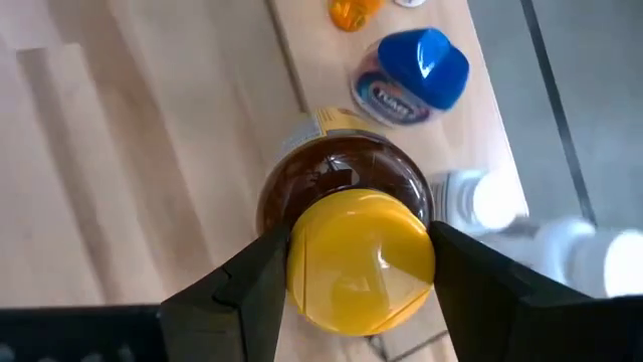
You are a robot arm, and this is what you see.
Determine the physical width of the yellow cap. Approx. 1.6 inches
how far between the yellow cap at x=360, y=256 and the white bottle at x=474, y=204 Approx. 6.5 inches
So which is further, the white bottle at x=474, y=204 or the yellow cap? The white bottle
